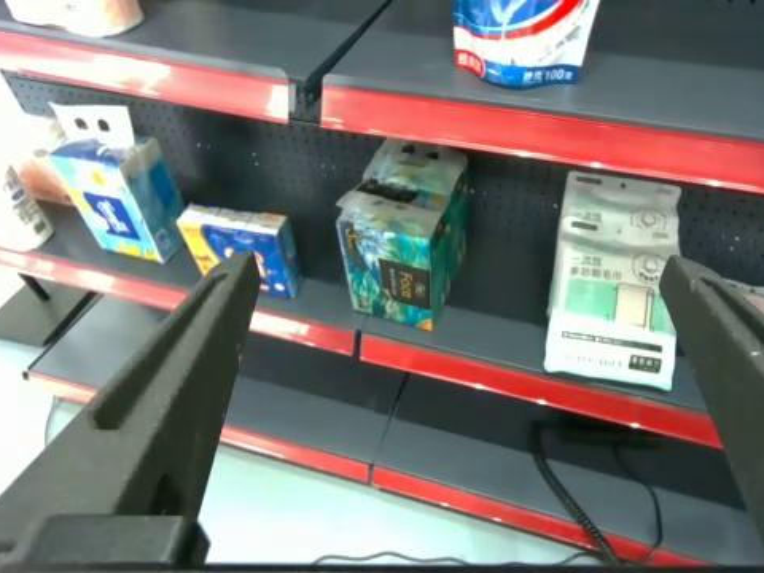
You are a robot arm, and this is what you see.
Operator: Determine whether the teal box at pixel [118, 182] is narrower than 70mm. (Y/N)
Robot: N.
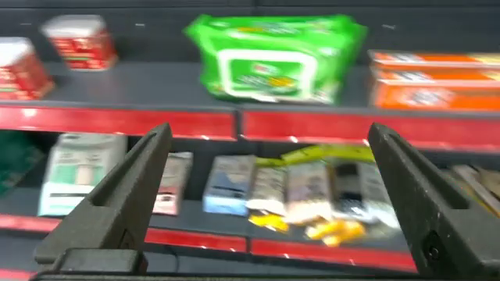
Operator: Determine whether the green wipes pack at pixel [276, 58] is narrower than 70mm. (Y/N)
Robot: N.
